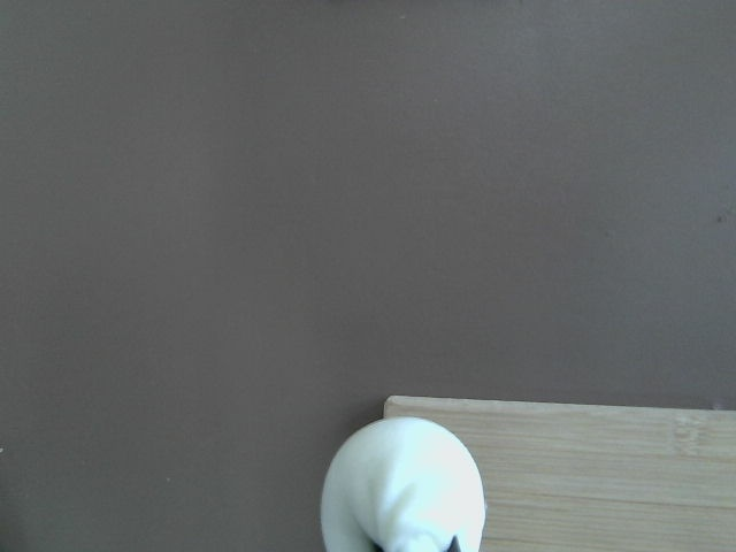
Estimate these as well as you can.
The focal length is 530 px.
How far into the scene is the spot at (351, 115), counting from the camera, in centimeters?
Approximately 30.4 centimeters.

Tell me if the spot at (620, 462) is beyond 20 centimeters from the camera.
Yep.

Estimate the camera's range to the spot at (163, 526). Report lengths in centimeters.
Approximately 30.5 centimeters.

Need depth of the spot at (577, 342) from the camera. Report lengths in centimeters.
Approximately 27.7 centimeters.

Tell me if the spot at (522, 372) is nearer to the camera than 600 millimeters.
Yep.

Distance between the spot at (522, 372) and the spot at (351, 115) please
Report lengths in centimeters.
Approximately 17.1 centimeters.

